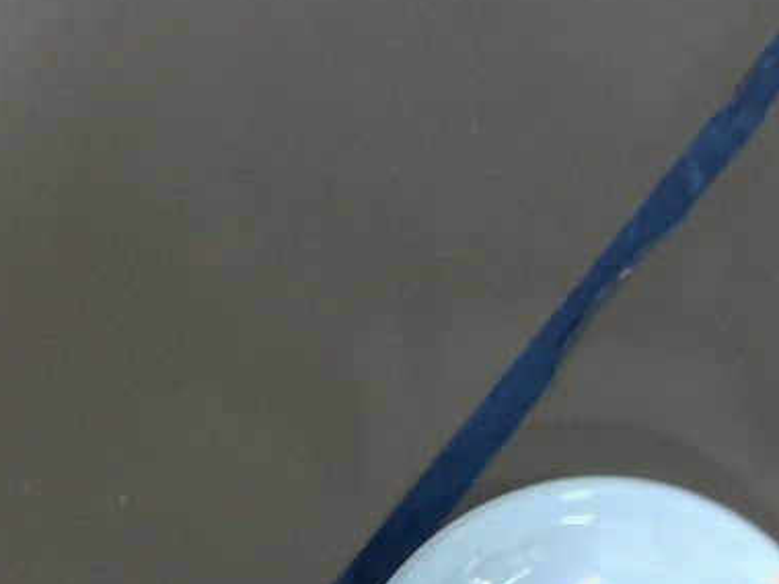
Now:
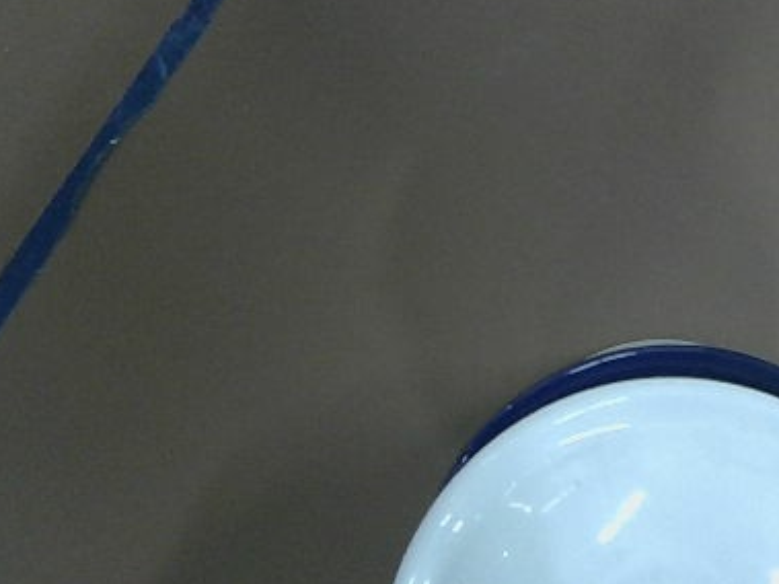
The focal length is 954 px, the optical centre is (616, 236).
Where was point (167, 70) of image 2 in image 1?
[702, 179]
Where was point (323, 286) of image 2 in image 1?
out of view
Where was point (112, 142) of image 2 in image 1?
[621, 274]
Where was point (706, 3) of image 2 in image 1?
out of view
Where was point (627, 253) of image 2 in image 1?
out of view
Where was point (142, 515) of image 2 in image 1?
out of view
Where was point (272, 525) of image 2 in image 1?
out of view
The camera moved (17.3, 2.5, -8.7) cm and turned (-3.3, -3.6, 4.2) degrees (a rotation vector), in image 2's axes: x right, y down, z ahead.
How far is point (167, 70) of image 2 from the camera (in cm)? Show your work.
Match in image 1: (702, 179)
Lens distortion: small
Corrected for the turn = (702, 179) rotated by (3.3, 3.6, -4.2) degrees = (757, 115)
Parallax in x = 757 − 167 = 590 px
Pixels from centre = 757 − 616 = 141 px
Depth = (focal length × move right − pixels from centre × move ahead) ÷ parallax = (954 × 17.3 − 141 × (-8.7)) ÷ 590 = (16504.2 − (-1226.7)) ÷ 590 = 17730.9 ÷ 590 = 30.1 cm
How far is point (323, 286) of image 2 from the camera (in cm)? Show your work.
Match in image 1: out of view, so can't triangulate
Estimated depth ≈ 29.7 cm
